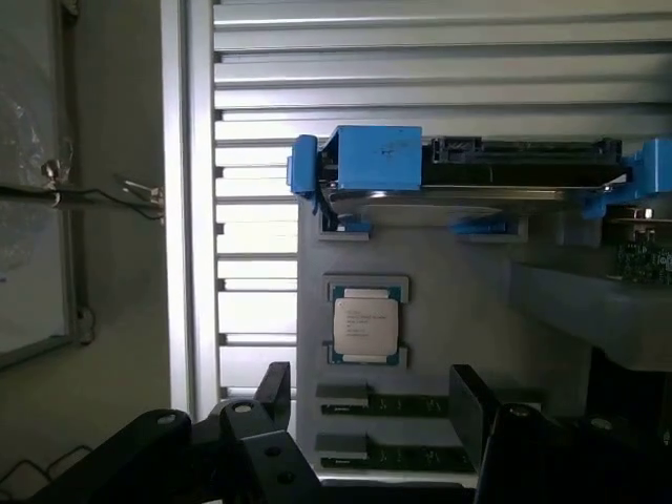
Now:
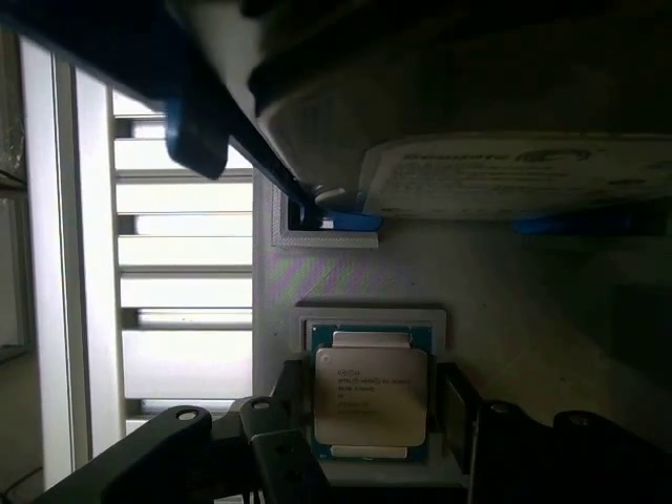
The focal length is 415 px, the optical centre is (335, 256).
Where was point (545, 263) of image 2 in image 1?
[468, 249]
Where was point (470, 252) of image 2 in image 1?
[424, 243]
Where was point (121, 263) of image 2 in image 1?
[218, 251]
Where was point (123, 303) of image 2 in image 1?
[219, 276]
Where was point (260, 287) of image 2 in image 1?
[303, 264]
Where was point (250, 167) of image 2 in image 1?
[295, 194]
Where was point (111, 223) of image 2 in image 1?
[213, 227]
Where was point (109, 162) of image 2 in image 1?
[212, 192]
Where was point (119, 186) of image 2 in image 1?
[218, 206]
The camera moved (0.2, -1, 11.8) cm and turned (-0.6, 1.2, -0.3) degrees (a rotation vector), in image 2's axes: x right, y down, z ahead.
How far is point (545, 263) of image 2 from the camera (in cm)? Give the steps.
Same point in image 1: (468, 249)
Lens distortion: small
Corrected for the turn = (468, 249) rotated by (0.6, -1.2, 0.3) degrees = (459, 245)
Disparity in x = 459 - 545 = -86 px
Pixels from centre = 459 - 335 = 124 px
Depth = (focal length * move right - pixels from centre * move ahead) / disparity = (415 * 0.2 - 124 * 11.8) / (-86) = (83 - 1463.2) / (-86) = -1380.2 / (-86) = 16.0 cm
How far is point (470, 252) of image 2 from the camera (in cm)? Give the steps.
Same point in image 1: (424, 243)
Lens distortion: small
Corrected for the turn = (424, 243) rotated by (0.6, -1.2, 0.3) degrees = (415, 239)
Disparity in x = 415 - 470 = -55 px
Pixels from centre = 415 - 335 = 80 px
Depth = (focal length * move right - pixels from centre * move ahead) / disparity = (415 * 0.2 - 80 * 11.8) / (-55) = (83 - 944) / (-55) = -861 / (-55) = 15.7 cm
